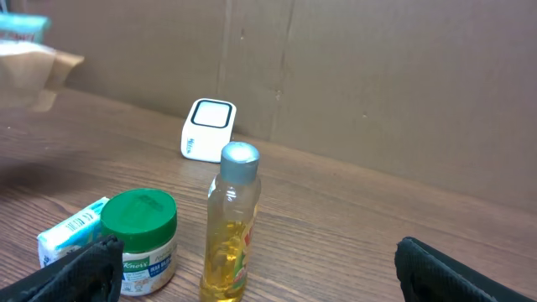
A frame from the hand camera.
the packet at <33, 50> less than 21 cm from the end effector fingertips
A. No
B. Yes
A.
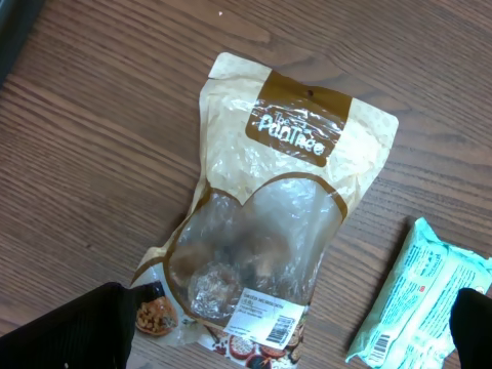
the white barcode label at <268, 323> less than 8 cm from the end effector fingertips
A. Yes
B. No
B.
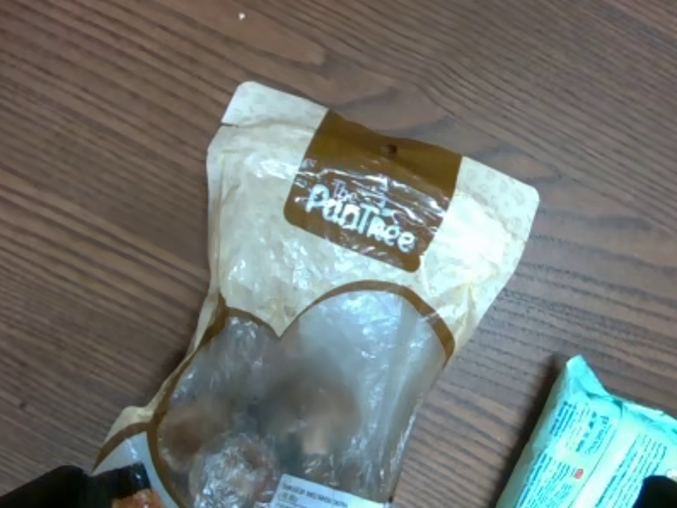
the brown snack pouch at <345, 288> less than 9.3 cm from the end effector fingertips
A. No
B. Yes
A.
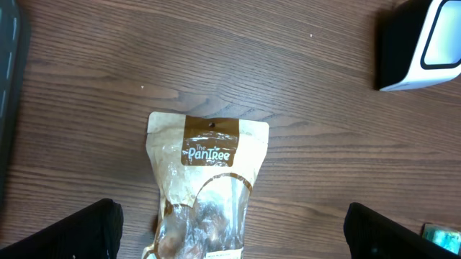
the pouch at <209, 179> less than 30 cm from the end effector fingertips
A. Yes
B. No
A.
